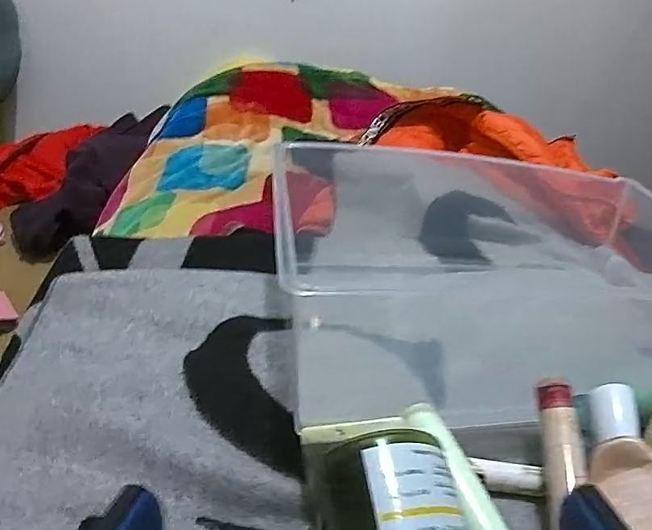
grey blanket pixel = x=121, y=395
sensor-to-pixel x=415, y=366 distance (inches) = 7
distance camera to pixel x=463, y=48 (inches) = 66
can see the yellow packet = no
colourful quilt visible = yes
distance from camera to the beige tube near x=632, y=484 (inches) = 5
